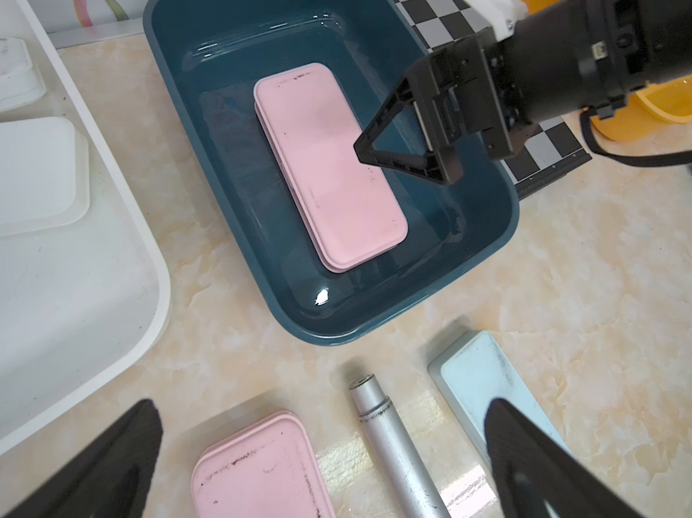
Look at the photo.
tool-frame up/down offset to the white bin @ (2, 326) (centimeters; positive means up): -10.1
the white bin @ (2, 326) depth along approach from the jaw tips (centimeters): 14.7
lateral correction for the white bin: left
